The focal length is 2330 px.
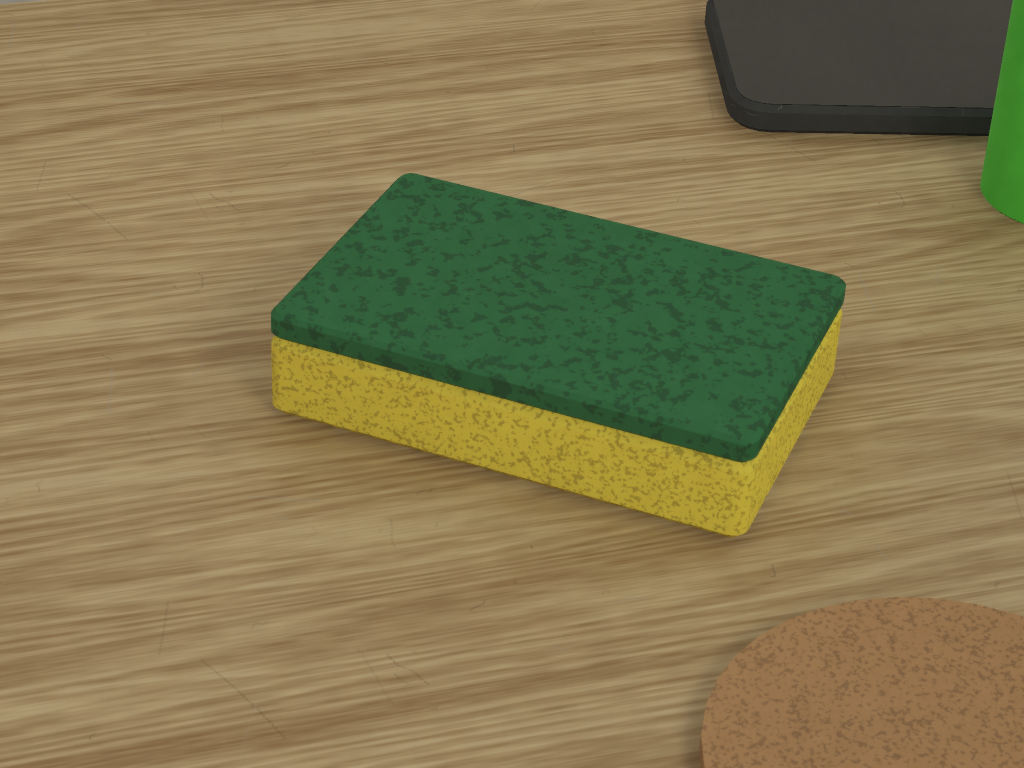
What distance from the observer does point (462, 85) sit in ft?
2.085

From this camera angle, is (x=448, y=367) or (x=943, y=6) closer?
(x=448, y=367)

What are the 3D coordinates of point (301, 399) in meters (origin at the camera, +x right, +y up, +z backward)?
(-0.045, -0.003, -0.497)

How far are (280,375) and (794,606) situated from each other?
121mm

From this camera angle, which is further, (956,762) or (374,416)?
(374,416)

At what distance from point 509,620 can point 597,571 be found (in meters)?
0.024

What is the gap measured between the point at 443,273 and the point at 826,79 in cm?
17.0

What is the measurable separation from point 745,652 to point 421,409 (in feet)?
0.297

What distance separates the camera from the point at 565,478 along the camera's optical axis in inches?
18.92

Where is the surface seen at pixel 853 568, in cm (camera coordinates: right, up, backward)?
(6.9, -3.7, -46.8)

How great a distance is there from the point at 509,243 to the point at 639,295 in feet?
0.113

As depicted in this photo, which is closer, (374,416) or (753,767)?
(753,767)

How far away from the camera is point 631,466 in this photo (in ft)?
1.549

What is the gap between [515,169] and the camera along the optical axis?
1.962 ft

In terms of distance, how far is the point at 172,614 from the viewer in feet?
1.466

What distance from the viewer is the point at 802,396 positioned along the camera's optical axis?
0.493 meters

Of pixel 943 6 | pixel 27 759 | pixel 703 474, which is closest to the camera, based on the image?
pixel 27 759

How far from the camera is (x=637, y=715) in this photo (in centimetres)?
42.9

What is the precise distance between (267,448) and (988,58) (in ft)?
0.852

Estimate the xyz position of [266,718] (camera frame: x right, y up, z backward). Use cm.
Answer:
(-4.5, -6.1, -42.4)

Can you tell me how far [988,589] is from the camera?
1.522 feet

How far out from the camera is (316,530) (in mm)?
470

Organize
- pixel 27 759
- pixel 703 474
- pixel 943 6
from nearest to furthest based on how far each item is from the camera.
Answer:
pixel 27 759 < pixel 703 474 < pixel 943 6
